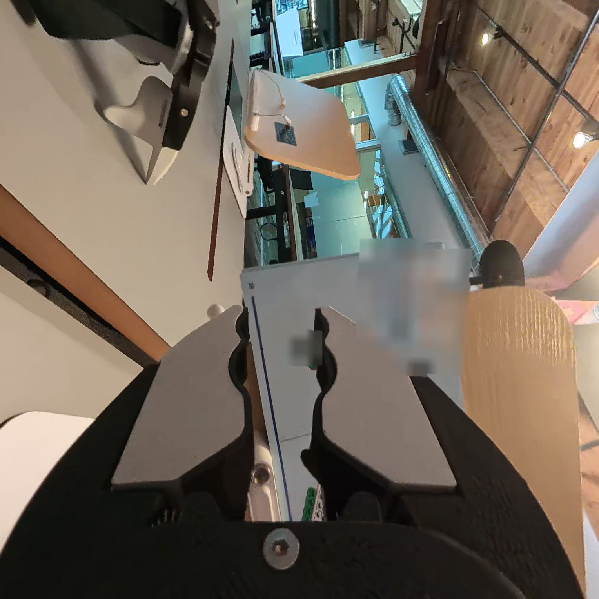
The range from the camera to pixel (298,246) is 253 centimetres.
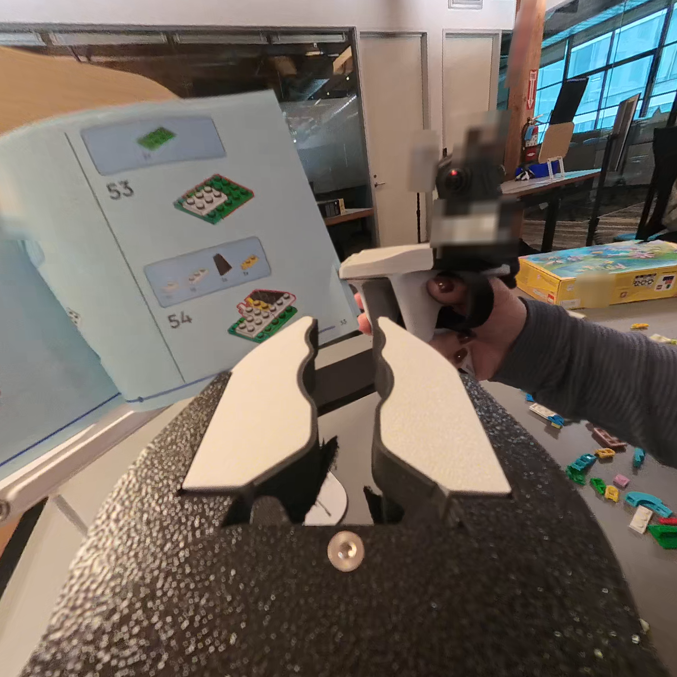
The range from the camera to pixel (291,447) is 7 centimetres.
